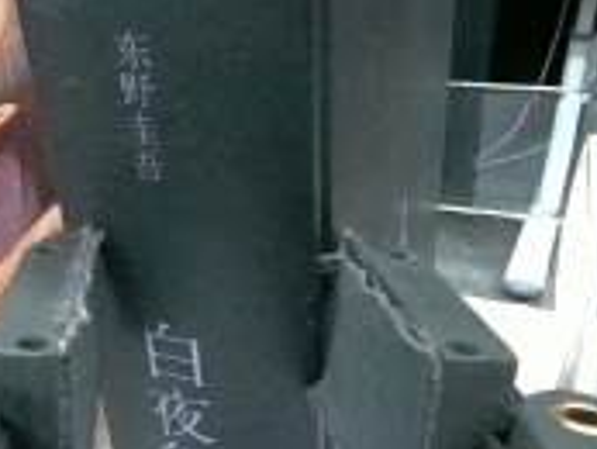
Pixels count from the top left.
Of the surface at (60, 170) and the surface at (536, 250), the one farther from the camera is the surface at (536, 250).
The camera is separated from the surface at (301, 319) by 10.1 centimeters.
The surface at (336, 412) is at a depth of 10.0 centimeters.
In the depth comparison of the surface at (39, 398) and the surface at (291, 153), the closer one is the surface at (39, 398).
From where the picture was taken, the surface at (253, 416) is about 11.0 centimeters away.
